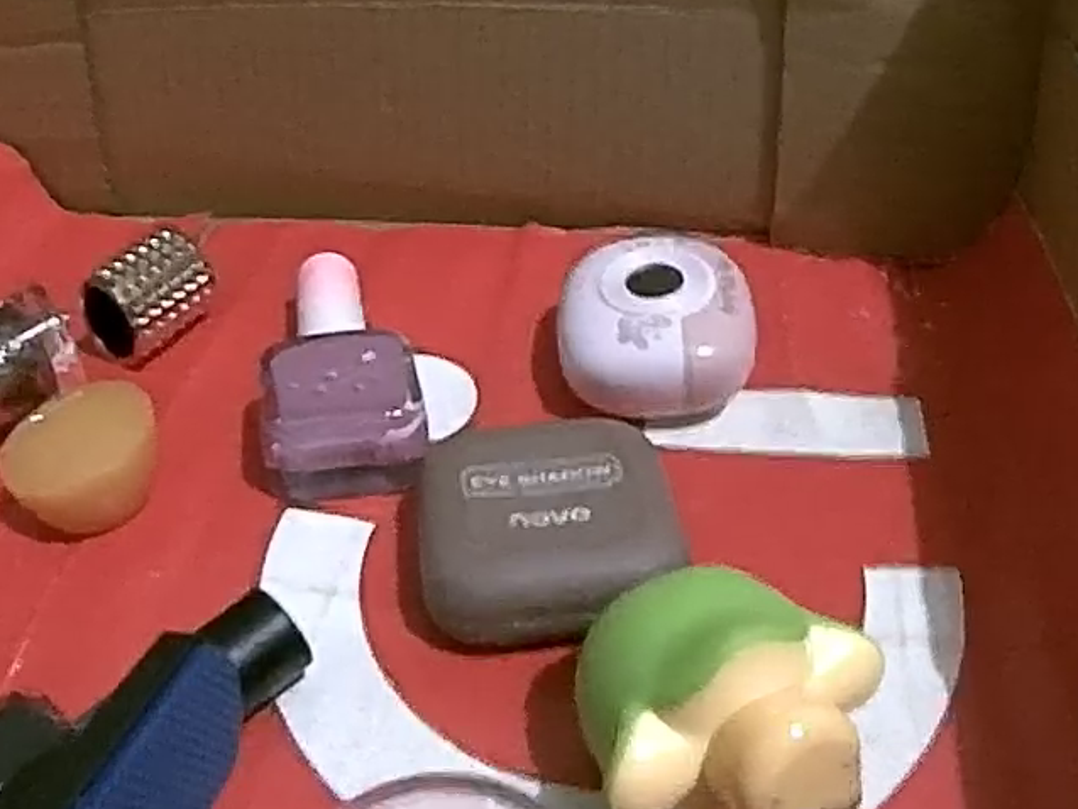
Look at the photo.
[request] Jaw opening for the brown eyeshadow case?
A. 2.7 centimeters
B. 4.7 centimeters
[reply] B
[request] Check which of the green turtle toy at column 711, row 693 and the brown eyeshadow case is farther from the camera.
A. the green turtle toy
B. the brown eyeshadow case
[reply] B
